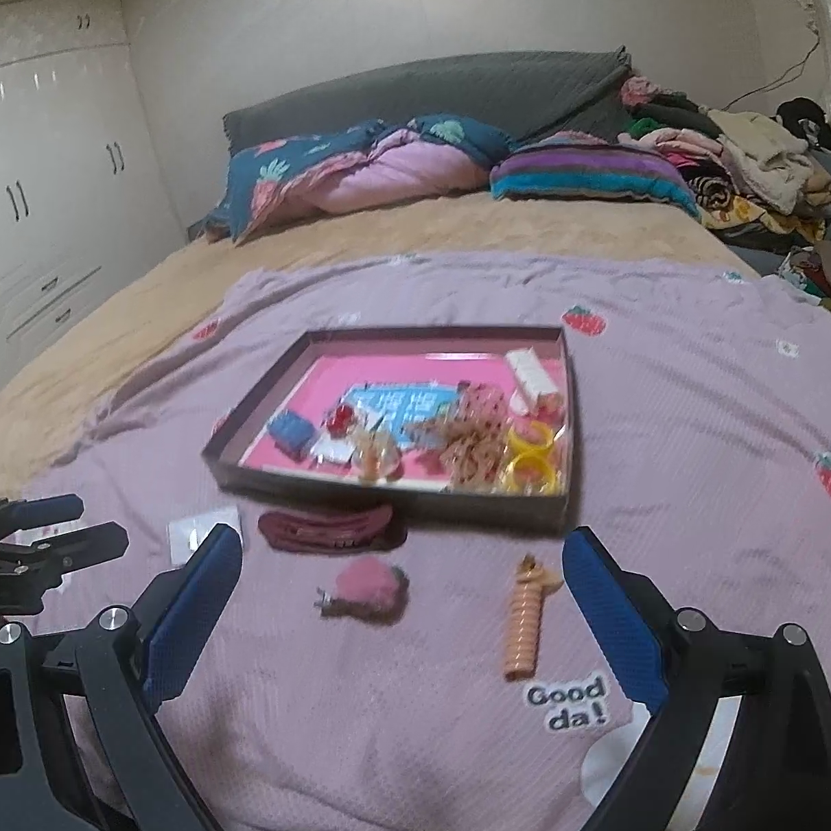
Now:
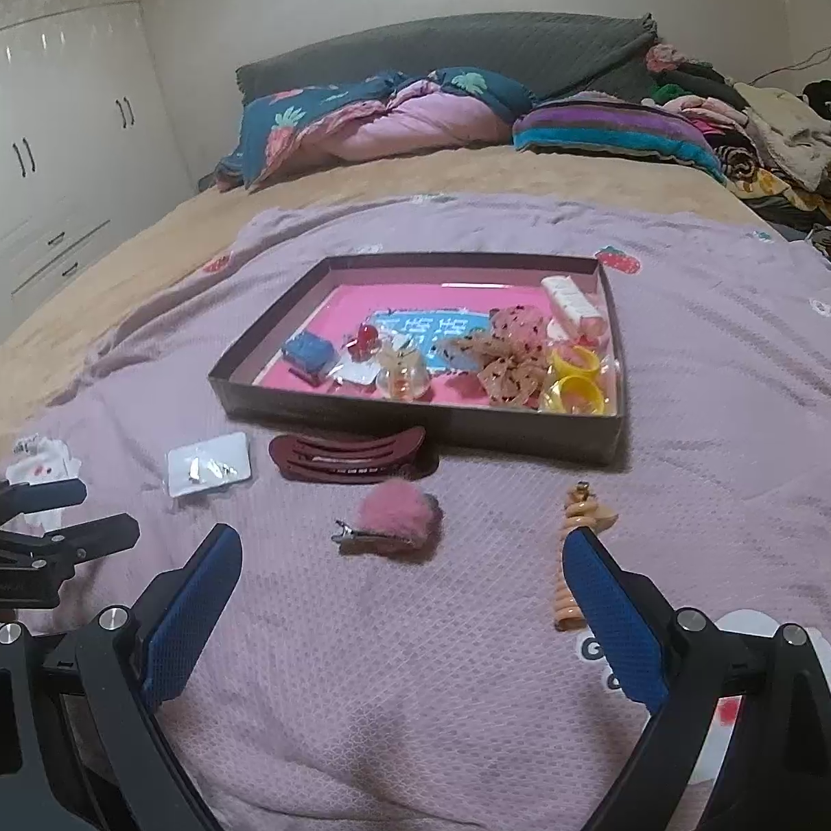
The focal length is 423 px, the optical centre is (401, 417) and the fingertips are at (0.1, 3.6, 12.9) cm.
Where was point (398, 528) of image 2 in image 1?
[369, 596]
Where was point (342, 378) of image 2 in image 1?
[321, 456]
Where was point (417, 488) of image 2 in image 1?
[386, 561]
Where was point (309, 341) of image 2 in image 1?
[292, 420]
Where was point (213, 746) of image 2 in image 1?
[218, 778]
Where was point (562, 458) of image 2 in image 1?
[516, 527]
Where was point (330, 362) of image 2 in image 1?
[311, 439]
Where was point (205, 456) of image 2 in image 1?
[202, 528]
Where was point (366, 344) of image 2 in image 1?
[342, 423]
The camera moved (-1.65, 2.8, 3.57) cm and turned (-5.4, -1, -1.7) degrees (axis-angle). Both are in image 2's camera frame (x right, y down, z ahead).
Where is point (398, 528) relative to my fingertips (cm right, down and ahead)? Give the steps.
In image 1: (369, 596)
Lens distortion: too large to triangulate
Depth by eye ≈ 20.7 cm
Right of the camera ≈ -0.2 cm
Down from the camera ≈ 5.6 cm
Offset = (right, down, depth) - fingertips = (-0.2, 5.6, 20.7) - (0.1, 3.6, 12.9) = (-0.3, 2.0, 7.8) cm
Between the fingers? no
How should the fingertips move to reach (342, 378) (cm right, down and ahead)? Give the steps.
In image 1: (321, 456)
Lens distortion: small
Without the rotation = (321, 456) rotated by (5.4, 1, 1.7) degrees = (328, 414)
Disparity in y = 414 - 378 = 36 px
Pixels from centre = 414 - 417 = -3 px
Depth = (focal length * move down - pixels from centre * move ahead) / disparity = (423 * 2.8 - (-3) * 3.57) / 36 = (1184.4 - (-10.71)) / 36 = 1195.11 / 36 = 33.2 cm
Right of the camera = (x - centre x) * depth / focal length = (342 - 401) * 33.2 / 423 = -4.6 cm
Down from the camera = (y - centre y) * depth / focal length = (378 - 417) * 33.2 / 423 = -3.1 cm
Offset = (right, down, depth) - fingertips = (-4.6, -3.1, 33.2) - (0.1, 3.6, 12.9) = (-4.7, -6.7, 20.3) cm
Between the fingers? no
